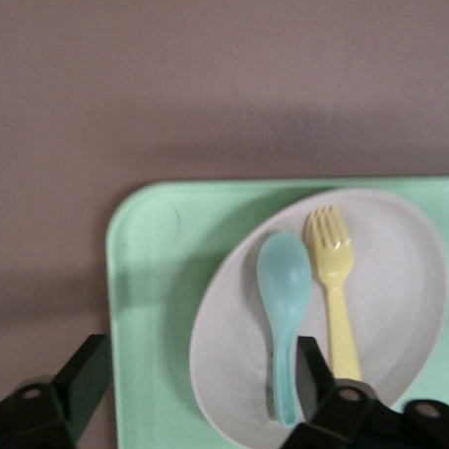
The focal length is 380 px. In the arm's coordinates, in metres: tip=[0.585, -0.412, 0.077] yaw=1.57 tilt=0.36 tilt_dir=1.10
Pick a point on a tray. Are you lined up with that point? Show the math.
Tray: at (173, 231)
Going straight down, the gripper lands at: (168, 294)
Error right in the image ~ 0.005 m
Error up in the image ~ 0.040 m
Image right, in the arm's axes = (cos(yaw), sin(yaw)) = (cos(1.57), sin(1.57)) = (0.001, 1.000)
Image up, in the arm's axes = (-sin(yaw), cos(yaw)) = (-1.000, 0.001)
Move = error right * image right + error up * image up = 0.005 * (0.001, 1.000) + 0.040 * (-1.000, 0.001) = (-0.040, 0.005) m
Goal = tip + move = (0.585, -0.412) + (-0.040, 0.005) = (0.545, -0.407) m
Length of the move = sqrt((-0.040)**2 + 0.005**2) = 0.040 m
Lined up (within 0.02 m)? 0.040 >= 0.02, so no
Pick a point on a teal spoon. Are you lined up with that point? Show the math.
Teal spoon: at (285, 274)
Going straight down, the gripper lands at: (168, 294)
Error right in the image ~ 0.067 m
Error up in the image ~ 0.013 m
Image right, in the arm's axes = (cos(yaw), sin(yaw)) = (cos(1.57), sin(1.57)) = (0.001, 1.000)
Image up, in the arm's axes = (-sin(yaw), cos(yaw)) = (-1.000, 0.001)
Move = error right * image right + error up * image up = 0.067 * (0.001, 1.000) + 0.013 * (-1.000, 0.001) = (-0.013, 0.067) m
Goal = tip + move = (0.585, -0.412) + (-0.013, 0.067) = (0.572, -0.345) m
Length of the move = sqrt((-0.013)**2 + 0.067**2) = 0.068 m
Lined up (within 0.02 m)? 0.068 >= 0.02, so no
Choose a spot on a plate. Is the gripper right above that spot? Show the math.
Plate: at (398, 282)
Going straight down, the gripper lands at: (168, 294)
Error right in the image ~ 0.161 m
Error up in the image ~ -0.011 m, after correcting for the viewing angle (in raw pixels, the point is above the landing spot)
Image right, in the arm's axes = (cos(yaw), sin(yaw)) = (cos(1.57), sin(1.57)) = (0.001, 1.000)
Image up, in the arm's axes = (-sin(yaw), cos(yaw)) = (-1.000, 0.001)
Move = error right * image right + error up * image up = 0.161 * (0.001, 1.000) + (-0.011) * (-1.000, 0.001) = (0.011, 0.161) m
Goal = tip + move = (0.585, -0.412) + (0.011, 0.161) = (0.596, -0.251) m
Length of the move = sqrt(0.011**2 + 0.161**2) = 0.161 m
Lined up (within 0.02 m)? 0.161 >= 0.02, so no
